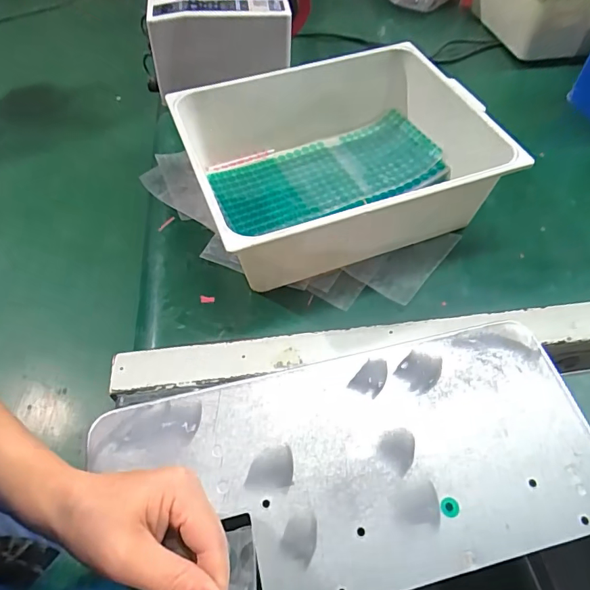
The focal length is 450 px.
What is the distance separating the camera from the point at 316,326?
19.90 inches

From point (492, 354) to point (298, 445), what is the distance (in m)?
0.17

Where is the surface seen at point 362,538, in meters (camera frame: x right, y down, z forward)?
(0.042, 0.153, 0.280)

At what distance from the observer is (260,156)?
0.65 m

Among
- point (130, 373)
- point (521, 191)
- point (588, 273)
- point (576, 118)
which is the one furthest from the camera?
point (576, 118)

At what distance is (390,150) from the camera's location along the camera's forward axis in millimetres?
652

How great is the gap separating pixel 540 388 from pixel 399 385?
10.6 centimetres

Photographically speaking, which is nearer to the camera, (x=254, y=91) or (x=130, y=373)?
(x=130, y=373)

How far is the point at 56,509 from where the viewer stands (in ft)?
0.76

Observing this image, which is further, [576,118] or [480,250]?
[576,118]

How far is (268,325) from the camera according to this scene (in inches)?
20.00

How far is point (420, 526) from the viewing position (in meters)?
0.28

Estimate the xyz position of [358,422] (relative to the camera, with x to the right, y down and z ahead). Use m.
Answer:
(0.045, 0.091, 0.320)

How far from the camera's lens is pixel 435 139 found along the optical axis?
0.63 metres

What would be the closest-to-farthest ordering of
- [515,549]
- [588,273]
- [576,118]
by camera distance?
[515,549], [588,273], [576,118]

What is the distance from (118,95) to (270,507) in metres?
2.08

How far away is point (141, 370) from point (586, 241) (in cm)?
59.6

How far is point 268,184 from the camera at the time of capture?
614mm

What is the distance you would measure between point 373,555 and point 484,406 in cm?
12.9

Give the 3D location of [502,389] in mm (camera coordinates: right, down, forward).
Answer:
(155, 71, 332)

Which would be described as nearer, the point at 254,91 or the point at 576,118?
the point at 254,91

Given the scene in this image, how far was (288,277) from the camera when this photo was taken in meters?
0.52

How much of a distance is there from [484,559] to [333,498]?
0.318 feet
